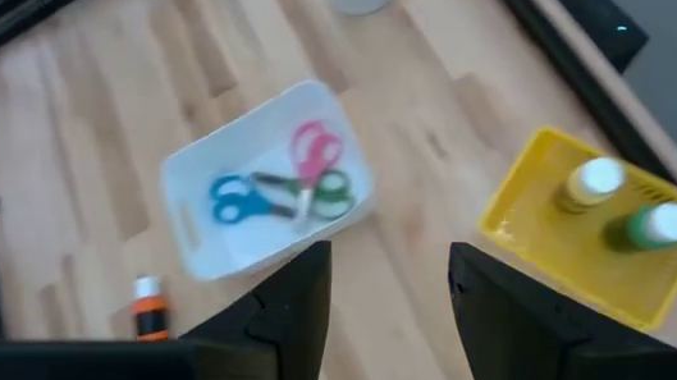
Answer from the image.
**Question:** What is the depth value of the spot at pixel column 12, row 187, in mm? A rough figure will do.
**Answer:** 592

**Question:** Tell me: the spot at pixel column 288, row 252 or the green bottle, which is nearer the camera? Write 'null' for anything that's not in the picture.
**Answer:** green bottle

**Question:** At which pixel can you see a yellow bottle, and how far away, in mm? Write 'null' for anything that's not in the picture.
**Answer:** column 594, row 183, 300 mm

**Question:** Compute the depth of the spot at pixel column 188, row 291 in camera coordinates. Measure in mm. A rough figure will do.
**Answer:** 482

